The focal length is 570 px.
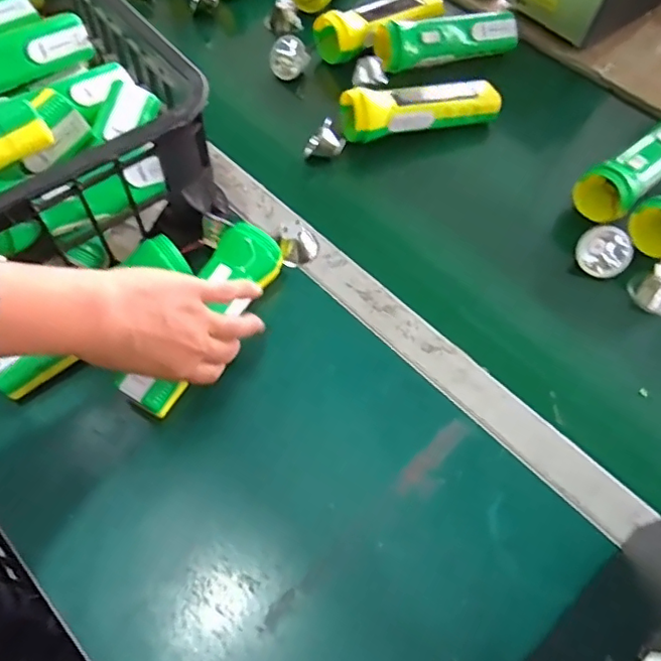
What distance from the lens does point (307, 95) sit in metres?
0.66

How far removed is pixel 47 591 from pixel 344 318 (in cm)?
28.3

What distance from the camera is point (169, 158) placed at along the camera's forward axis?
1.415 ft

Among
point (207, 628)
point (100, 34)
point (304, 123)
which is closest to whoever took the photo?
point (207, 628)

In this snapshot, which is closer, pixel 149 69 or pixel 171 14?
pixel 149 69

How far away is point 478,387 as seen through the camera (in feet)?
1.46

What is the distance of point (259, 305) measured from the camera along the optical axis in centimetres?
47.7

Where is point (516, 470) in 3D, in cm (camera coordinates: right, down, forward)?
(13.4, 10.0, 40.6)

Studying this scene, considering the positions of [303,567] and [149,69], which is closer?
[303,567]

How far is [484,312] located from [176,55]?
41.0 centimetres

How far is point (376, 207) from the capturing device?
25.34 inches

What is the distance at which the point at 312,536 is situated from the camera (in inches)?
15.20

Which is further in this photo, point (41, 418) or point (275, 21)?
point (275, 21)

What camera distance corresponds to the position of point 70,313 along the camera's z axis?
0.976ft

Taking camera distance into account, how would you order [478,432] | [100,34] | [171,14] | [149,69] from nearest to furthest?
[478,432] → [149,69] → [100,34] → [171,14]

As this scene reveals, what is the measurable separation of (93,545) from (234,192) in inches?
12.77

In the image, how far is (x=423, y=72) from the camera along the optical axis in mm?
643

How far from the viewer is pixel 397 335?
1.522 feet

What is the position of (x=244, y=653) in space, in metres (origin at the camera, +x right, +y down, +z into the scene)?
(-0.054, 0.202, 0.354)

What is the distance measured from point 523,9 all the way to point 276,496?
660mm

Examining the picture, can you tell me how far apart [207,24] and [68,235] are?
436 millimetres

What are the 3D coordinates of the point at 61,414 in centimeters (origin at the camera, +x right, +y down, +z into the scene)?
(-20.3, 6.4, 42.7)

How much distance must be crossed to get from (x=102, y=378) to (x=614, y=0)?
2.180ft
